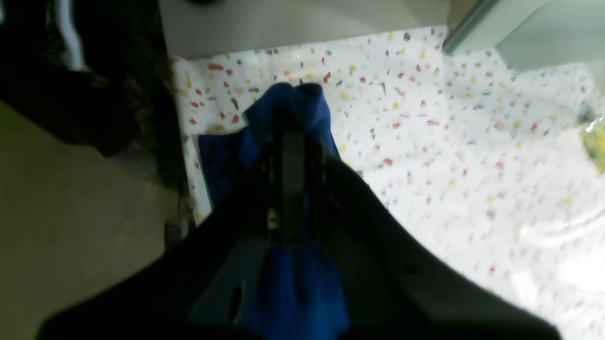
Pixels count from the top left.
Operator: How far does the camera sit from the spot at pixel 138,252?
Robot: 95.0 cm
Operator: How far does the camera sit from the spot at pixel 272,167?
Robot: 9.5 cm
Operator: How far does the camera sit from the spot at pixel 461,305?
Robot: 4.8 cm
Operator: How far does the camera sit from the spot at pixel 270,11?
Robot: 41.0 cm
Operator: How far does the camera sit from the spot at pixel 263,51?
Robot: 38.7 cm
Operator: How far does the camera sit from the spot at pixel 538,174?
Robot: 37.6 cm
